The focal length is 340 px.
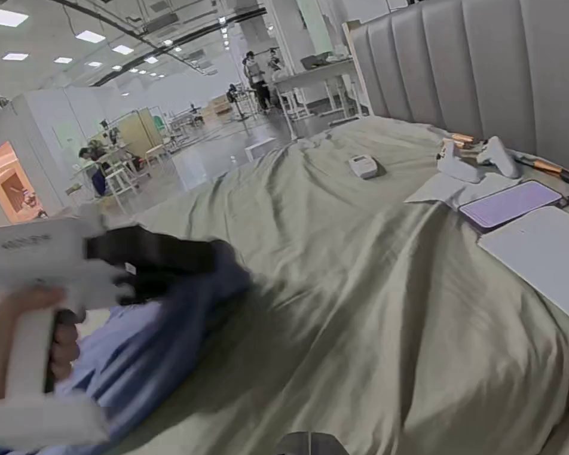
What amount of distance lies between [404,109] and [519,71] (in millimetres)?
496

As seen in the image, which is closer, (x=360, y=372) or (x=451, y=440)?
(x=451, y=440)

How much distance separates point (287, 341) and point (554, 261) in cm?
31.6

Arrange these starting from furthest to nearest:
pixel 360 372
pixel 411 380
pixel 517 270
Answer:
pixel 517 270
pixel 360 372
pixel 411 380

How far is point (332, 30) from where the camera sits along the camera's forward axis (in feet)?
11.77

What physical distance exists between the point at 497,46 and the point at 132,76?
25.289 feet

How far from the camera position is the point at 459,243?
40.5 centimetres

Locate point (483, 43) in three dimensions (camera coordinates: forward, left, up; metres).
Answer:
(0.547, -0.380, 0.389)

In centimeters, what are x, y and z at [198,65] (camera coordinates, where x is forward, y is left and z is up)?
(672.1, 183.9, 351.3)

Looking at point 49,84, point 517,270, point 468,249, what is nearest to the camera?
point 517,270

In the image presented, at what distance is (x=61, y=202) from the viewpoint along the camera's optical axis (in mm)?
6052

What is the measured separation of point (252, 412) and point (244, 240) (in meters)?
0.38

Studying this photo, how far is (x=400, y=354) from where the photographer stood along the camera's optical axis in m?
0.28

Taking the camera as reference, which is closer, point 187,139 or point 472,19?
point 472,19

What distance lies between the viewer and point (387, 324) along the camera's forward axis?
0.32 m

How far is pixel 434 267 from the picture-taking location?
379 mm

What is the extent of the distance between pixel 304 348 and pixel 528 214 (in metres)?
0.35

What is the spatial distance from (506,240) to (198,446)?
1.381 feet

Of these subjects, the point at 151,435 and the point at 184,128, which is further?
the point at 184,128

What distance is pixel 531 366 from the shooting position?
0.22 meters

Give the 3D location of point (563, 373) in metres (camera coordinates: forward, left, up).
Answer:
(0.216, -0.254, -0.121)

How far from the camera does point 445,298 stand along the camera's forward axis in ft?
1.08

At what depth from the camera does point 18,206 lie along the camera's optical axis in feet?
19.25
